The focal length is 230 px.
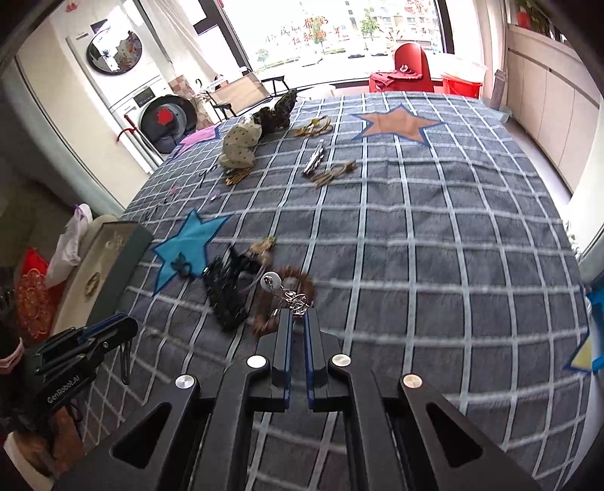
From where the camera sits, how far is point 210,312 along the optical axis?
197 millimetres

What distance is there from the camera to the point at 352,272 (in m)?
0.176

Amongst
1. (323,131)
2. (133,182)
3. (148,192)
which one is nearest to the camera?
(323,131)

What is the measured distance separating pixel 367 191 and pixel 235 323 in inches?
6.81

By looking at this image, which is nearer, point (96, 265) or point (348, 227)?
point (348, 227)

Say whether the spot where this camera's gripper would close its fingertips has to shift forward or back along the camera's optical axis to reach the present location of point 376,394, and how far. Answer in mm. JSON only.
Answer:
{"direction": "back", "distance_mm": 69}

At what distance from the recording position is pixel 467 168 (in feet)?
0.635

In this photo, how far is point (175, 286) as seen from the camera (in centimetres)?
23.1

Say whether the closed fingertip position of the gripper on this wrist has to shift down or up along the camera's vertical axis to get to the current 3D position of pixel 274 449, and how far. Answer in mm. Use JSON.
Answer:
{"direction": "down", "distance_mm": 93}

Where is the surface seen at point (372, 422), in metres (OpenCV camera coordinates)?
(0.021, 0.044, 0.049)

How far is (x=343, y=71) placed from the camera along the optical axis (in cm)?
147.1

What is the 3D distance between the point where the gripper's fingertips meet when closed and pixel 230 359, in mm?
77

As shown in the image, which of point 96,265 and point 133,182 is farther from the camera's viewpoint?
point 133,182

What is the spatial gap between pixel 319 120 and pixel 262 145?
0.104 m

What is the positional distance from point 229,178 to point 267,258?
0.178 meters

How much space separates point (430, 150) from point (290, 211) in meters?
0.191

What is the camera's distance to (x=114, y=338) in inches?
5.48

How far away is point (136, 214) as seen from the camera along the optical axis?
15.21 inches

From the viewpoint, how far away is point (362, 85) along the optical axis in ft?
4.897

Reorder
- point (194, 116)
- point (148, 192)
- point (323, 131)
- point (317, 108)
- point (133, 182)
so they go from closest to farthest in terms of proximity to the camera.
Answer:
point (323, 131)
point (317, 108)
point (148, 192)
point (133, 182)
point (194, 116)

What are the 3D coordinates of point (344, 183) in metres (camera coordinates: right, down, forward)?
(0.053, -0.079, 0.234)

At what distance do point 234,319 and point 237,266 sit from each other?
46mm

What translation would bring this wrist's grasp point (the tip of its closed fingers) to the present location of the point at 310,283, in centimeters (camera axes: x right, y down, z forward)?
(1.0, -1.7, 4.6)

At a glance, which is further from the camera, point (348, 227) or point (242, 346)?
point (348, 227)

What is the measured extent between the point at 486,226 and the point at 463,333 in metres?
0.102

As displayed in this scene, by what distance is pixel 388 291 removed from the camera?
15.8 centimetres

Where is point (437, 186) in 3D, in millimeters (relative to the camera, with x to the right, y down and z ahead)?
(143, -72, 193)
